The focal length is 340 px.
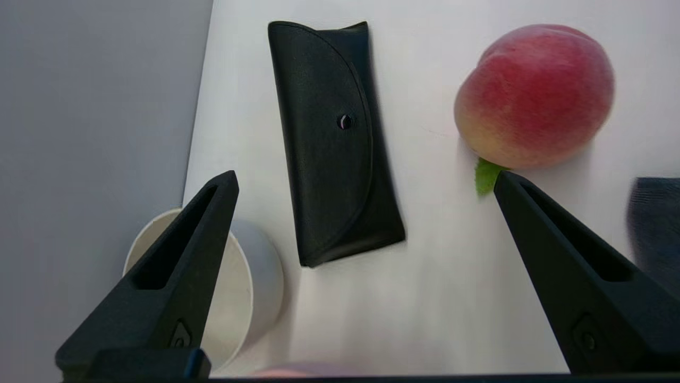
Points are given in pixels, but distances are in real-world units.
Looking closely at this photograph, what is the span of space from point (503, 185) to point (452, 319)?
0.138m

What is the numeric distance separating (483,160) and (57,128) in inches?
10.72

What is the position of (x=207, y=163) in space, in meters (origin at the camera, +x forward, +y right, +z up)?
(0.307, -0.123, 0.030)

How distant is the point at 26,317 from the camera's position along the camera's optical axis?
210 mm

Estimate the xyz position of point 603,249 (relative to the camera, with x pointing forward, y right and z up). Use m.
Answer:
(0.082, 0.063, -0.013)

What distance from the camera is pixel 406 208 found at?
240 mm

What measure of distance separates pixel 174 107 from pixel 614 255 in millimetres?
314

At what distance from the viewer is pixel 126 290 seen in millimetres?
71

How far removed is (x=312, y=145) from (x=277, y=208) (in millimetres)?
75

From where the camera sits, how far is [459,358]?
0.724 ft

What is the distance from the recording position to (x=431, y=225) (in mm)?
234

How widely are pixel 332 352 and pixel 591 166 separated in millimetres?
211

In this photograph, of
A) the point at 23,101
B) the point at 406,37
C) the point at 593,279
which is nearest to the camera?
the point at 593,279

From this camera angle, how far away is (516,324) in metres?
0.211

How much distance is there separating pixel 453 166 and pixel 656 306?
169mm

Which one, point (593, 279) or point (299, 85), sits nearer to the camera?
point (593, 279)

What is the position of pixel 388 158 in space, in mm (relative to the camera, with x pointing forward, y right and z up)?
(248, 31, 27)

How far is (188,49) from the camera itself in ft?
0.991

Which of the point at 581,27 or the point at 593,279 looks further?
the point at 581,27

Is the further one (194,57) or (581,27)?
(194,57)

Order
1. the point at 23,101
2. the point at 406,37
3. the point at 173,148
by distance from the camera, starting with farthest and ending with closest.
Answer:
1. the point at 173,148
2. the point at 406,37
3. the point at 23,101

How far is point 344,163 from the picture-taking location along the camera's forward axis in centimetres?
22.1

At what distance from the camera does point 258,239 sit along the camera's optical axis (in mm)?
257
